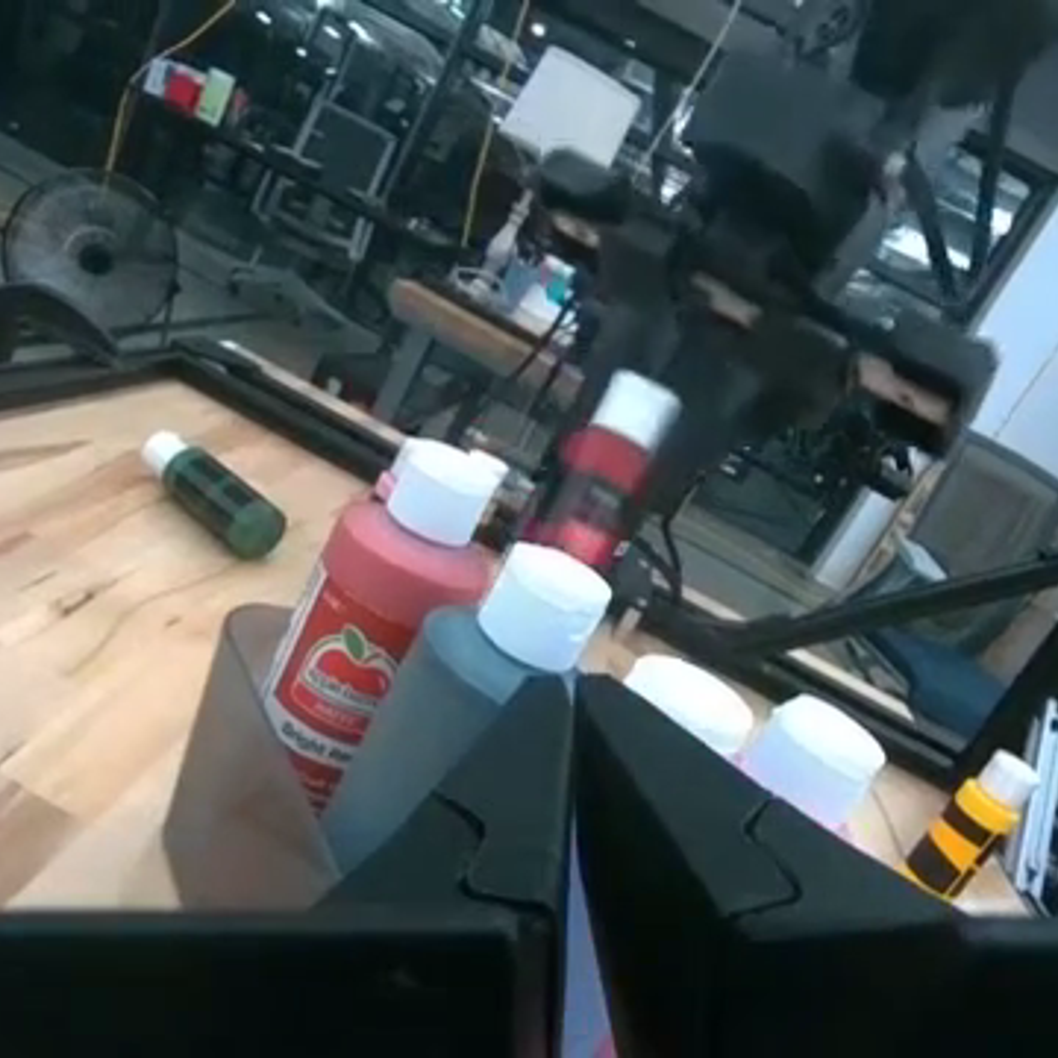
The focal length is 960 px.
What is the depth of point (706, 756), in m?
0.08
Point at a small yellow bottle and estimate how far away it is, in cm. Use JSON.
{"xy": [980, 818], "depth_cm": 53.9}
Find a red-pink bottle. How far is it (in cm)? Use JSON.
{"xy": [407, 568], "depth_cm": 25.5}
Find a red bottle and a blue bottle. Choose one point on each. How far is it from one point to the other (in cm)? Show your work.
Red bottle: pixel (606, 454), depth ≈ 32.5 cm
Blue bottle: pixel (489, 645), depth ≈ 23.0 cm
Offset in the image plane ≈ 6.7 cm
Depth offset = 32.5 − 23.0 = 9.5 cm
Distance = √(offset in the image plane² + depth offset²) = √(6.7² + 9.5²) = 11.6 cm
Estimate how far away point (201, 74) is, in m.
3.47
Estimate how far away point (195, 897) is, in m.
0.30
